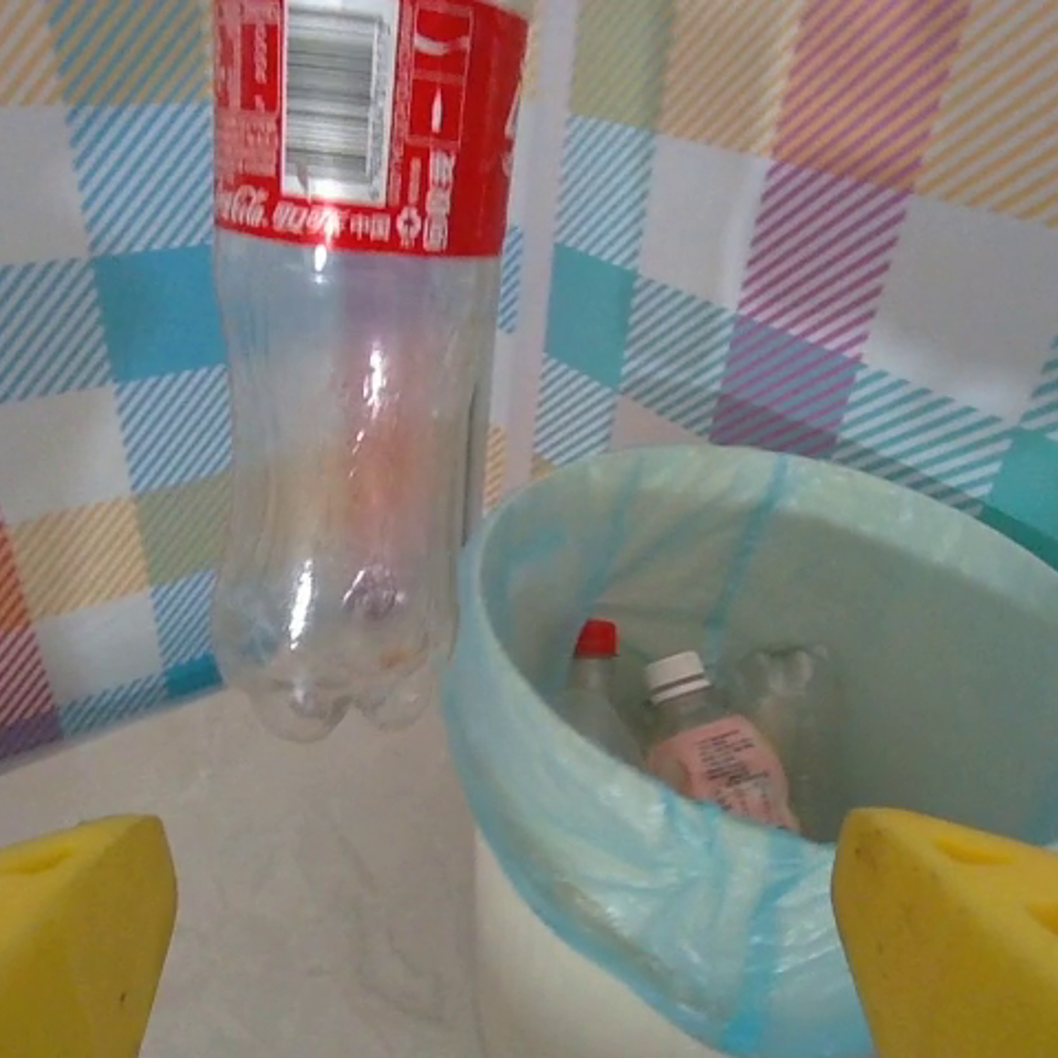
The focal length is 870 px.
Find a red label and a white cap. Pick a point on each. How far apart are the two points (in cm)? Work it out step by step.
Red label: at (364, 111), depth ≈ 15.2 cm
White cap: at (679, 673), depth ≈ 43.9 cm
Gap in the image plane ≈ 18.8 cm
Depth gap = 43.9 - 15.2 = 28.7 cm
Total distance = sqrt(gap in the image plane^2 + depth gap^2) = sqrt(18.8^2 + 28.7^2) = 34.3 cm
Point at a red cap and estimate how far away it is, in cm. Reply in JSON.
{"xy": [600, 633], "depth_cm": 45.8}
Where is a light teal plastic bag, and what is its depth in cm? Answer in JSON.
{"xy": [997, 704], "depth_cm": 40.1}
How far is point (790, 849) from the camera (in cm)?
24.3
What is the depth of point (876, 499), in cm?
44.0
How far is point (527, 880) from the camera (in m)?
0.312
